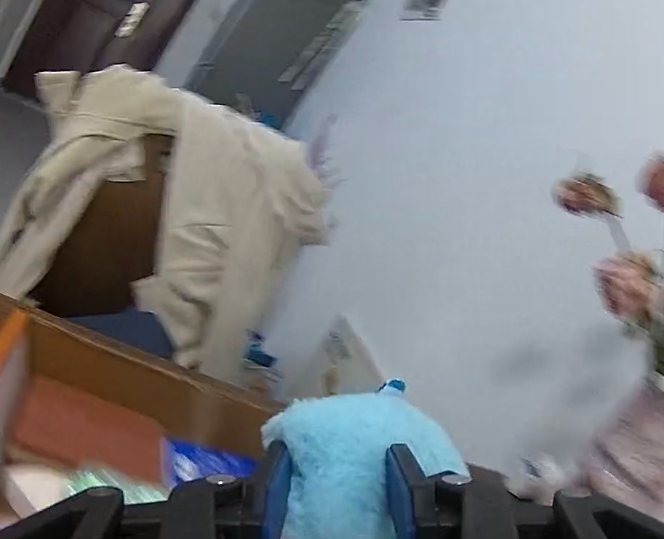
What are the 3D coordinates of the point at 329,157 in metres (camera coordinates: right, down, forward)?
(-0.011, -0.445, 2.148)

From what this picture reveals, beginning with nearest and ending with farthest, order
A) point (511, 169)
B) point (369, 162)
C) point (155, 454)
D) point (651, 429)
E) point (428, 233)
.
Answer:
point (155, 454)
point (651, 429)
point (511, 169)
point (428, 233)
point (369, 162)

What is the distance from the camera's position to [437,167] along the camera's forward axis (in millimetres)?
1458

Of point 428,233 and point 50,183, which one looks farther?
point 428,233

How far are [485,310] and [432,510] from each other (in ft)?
3.33

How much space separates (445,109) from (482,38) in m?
0.28

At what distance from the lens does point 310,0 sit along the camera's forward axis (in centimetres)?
261.7

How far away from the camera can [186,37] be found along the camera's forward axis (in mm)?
4040

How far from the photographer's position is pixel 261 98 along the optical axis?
2813 millimetres

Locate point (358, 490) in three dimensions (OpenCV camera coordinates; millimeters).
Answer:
(7, 60, 141)

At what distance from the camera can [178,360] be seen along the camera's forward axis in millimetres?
960

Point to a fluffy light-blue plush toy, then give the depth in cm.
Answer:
(359, 457), 14.9 cm

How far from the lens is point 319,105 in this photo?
2.54 metres

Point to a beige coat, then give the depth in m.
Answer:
[197,215], 0.951 m

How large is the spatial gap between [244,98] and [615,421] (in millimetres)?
2568

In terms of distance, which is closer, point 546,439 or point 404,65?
point 546,439

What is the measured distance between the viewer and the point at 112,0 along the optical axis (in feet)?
12.34

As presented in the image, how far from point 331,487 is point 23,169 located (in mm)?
3144

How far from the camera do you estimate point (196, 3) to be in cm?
395.0
